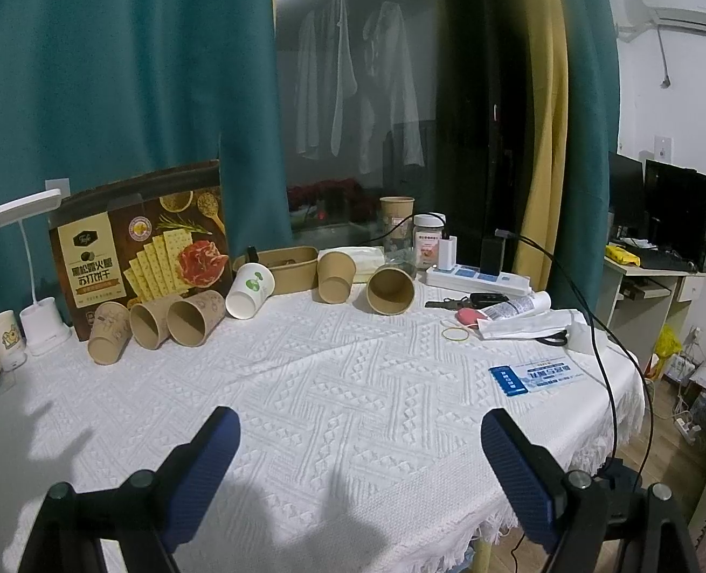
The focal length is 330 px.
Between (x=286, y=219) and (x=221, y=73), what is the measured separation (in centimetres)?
36.6

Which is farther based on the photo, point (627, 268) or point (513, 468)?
point (627, 268)

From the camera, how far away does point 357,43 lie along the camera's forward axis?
2.680 ft

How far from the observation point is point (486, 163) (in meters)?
0.996

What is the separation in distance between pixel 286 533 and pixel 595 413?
1.177 feet

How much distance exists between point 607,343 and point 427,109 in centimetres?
94.4

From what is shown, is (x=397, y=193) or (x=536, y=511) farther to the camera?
(x=397, y=193)

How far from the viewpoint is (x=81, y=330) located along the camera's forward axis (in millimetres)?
474

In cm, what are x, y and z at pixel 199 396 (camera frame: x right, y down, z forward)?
(-18.7, 12.9, 35.3)

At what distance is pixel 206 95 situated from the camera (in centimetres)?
56.2

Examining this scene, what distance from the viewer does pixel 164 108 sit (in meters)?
0.554

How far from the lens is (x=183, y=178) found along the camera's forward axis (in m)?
0.495

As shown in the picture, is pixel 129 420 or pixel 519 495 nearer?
pixel 519 495

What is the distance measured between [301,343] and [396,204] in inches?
16.45

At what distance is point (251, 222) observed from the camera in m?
0.678

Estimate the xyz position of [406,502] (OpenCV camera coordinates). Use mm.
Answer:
(44, 175, 224)

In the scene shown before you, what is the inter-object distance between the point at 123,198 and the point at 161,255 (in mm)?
129

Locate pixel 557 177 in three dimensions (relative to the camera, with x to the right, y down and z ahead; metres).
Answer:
(0.611, -0.345, 0.821)

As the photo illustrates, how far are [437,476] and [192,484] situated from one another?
24.1 centimetres

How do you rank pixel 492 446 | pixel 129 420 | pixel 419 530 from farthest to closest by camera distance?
pixel 129 420, pixel 419 530, pixel 492 446

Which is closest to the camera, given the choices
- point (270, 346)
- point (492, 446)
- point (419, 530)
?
point (492, 446)

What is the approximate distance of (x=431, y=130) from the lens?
1049mm

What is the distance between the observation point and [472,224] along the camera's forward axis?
1.102 meters
